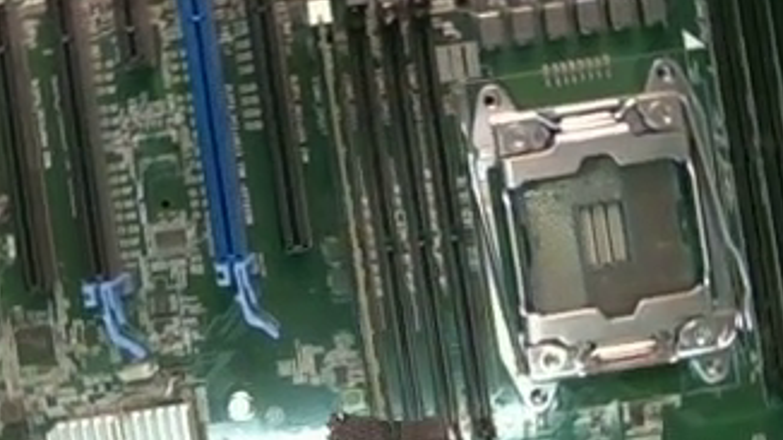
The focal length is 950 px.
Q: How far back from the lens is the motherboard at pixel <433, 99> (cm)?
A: ~29.5 centimeters
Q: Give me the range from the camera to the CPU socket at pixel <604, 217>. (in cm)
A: ~29.6 centimeters
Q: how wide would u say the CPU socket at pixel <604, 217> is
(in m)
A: ~0.072 meters
